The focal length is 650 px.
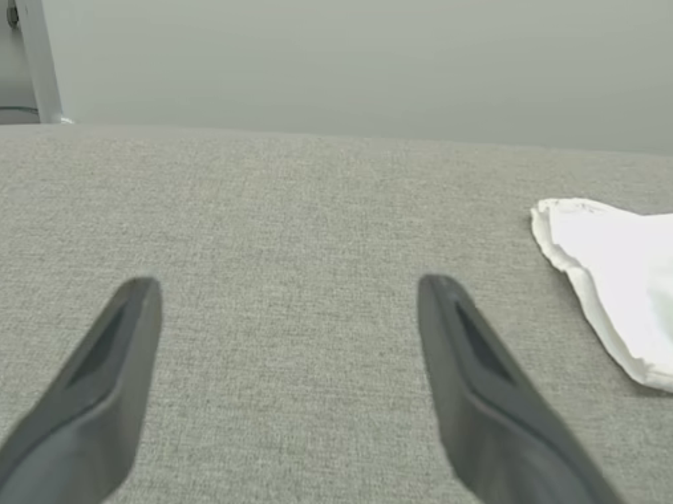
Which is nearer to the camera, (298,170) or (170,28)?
(298,170)

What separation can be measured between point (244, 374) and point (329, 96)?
468mm

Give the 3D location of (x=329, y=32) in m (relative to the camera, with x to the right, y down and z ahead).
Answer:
(-0.006, -0.210, 0.623)

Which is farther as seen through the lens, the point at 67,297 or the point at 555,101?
the point at 555,101

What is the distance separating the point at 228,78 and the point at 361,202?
1.197 feet

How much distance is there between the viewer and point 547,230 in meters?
0.330

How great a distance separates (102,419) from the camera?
7.4cm

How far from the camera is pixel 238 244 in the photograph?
1.009 ft

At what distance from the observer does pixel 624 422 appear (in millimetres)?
237

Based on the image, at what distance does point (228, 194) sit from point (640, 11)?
0.443m

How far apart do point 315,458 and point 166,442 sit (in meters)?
0.051

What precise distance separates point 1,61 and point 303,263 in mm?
1510

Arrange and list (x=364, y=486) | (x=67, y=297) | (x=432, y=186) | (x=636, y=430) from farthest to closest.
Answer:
1. (x=432, y=186)
2. (x=67, y=297)
3. (x=636, y=430)
4. (x=364, y=486)

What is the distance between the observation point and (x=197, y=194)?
348 mm

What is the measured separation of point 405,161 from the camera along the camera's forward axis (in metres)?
0.405

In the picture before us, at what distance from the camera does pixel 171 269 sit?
0.289m

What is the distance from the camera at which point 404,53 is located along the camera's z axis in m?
0.630

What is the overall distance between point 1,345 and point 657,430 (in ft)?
0.807

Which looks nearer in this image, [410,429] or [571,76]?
[410,429]

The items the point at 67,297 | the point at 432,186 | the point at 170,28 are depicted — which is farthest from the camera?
the point at 170,28

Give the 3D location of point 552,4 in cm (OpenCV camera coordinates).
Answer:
(19.0, -21.9, 59.6)

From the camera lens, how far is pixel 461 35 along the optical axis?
24.26 inches

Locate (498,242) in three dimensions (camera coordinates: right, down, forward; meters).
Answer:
(0.078, -0.005, 0.323)
